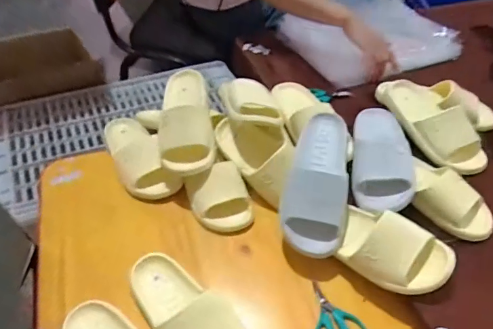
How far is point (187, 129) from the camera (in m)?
0.778
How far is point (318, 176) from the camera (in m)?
0.667
